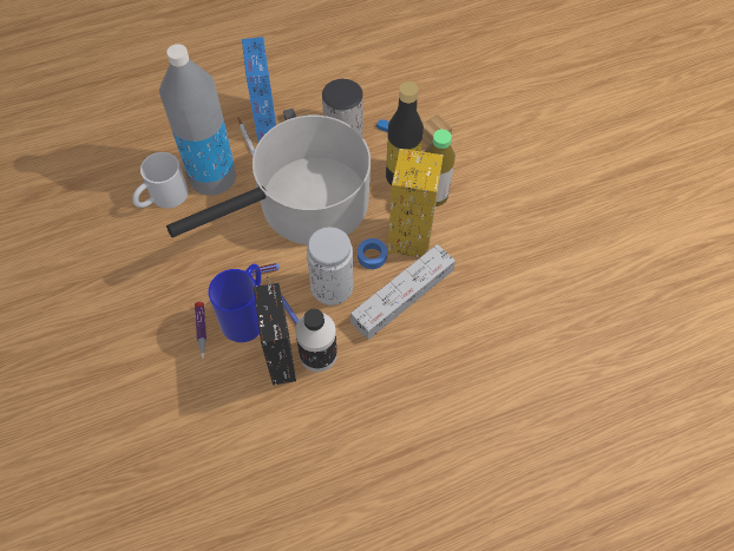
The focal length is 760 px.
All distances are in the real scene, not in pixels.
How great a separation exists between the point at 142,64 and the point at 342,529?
1.00 meters

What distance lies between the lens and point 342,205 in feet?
4.11

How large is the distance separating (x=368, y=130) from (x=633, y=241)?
0.53m

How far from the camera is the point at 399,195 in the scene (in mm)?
1174

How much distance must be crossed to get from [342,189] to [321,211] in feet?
0.52

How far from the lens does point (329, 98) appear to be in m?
1.36

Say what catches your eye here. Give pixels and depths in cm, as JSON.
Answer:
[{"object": "bottle", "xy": [404, 128], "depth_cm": 126.0}, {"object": "mug", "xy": [235, 296], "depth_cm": 125.3}, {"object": "box", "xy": [259, 85], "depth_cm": 131.2}, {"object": "can", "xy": [343, 103], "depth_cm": 135.1}]

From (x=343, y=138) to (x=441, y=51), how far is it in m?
0.36

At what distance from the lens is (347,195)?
138.4 centimetres

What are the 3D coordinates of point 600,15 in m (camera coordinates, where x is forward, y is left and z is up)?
(1.617, -0.495, 0.551)

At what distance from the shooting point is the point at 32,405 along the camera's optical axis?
3.908 ft

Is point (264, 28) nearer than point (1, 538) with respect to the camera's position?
No

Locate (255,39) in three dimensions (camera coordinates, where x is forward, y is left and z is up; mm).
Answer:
(1334, 196, 414)

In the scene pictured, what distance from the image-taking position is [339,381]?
121.4cm

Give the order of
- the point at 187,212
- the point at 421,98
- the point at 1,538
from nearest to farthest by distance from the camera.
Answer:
the point at 1,538 → the point at 187,212 → the point at 421,98

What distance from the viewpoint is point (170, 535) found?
1.10 m

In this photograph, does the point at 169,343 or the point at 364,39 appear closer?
the point at 169,343

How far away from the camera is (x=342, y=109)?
4.424ft
